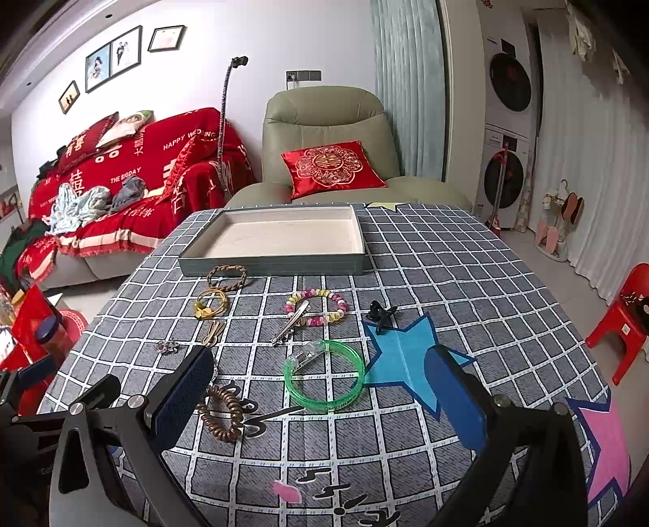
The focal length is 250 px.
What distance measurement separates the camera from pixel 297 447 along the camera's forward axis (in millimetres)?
168

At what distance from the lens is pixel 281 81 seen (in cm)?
141.6

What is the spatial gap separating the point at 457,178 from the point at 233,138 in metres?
1.452

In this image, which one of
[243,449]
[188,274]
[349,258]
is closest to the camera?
[243,449]

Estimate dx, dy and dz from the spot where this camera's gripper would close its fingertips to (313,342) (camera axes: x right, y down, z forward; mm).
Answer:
(-6, 33, 129)

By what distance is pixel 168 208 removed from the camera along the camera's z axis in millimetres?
1004

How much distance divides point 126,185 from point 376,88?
6.286 feet

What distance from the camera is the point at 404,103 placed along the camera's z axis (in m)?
1.150

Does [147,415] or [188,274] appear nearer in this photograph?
[147,415]

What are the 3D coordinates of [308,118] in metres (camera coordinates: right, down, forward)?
(-0.056, -0.902, 1.216)

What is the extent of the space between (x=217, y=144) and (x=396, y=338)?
1473mm

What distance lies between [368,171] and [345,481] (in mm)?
1153

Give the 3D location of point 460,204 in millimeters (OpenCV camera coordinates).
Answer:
(555, -280, 829)

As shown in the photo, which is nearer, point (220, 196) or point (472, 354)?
point (472, 354)

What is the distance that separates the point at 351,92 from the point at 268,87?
0.675 metres

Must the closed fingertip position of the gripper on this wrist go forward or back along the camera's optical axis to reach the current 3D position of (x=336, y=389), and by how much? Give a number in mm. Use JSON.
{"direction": "forward", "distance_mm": 84}

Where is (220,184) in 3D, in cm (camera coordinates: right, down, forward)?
(-42.8, -40.8, 98.6)

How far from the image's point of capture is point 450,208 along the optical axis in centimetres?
59.4

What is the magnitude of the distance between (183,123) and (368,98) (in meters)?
1.235

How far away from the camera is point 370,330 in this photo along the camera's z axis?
0.897 ft

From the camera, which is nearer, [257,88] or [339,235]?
[339,235]

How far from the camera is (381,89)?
136.8 centimetres

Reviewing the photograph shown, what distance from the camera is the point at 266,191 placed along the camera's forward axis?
0.962 meters

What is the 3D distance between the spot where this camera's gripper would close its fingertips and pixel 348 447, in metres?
0.110

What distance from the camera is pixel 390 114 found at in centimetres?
134.4

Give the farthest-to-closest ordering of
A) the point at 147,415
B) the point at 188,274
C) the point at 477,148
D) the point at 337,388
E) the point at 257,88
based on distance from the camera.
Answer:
the point at 257,88, the point at 477,148, the point at 188,274, the point at 337,388, the point at 147,415

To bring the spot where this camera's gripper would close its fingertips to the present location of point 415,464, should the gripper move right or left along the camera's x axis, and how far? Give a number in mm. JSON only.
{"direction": "right", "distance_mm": 76}
